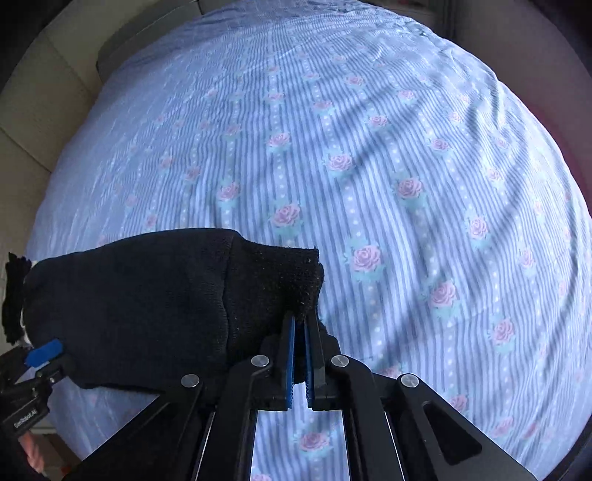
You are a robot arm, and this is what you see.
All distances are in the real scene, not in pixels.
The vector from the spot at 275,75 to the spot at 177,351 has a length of 14.5in.
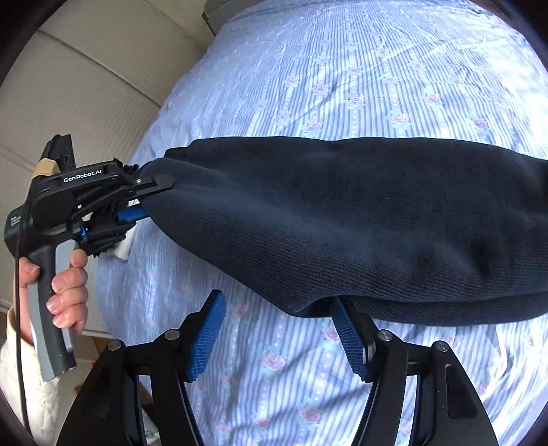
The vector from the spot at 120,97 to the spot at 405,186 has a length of 73.6in.
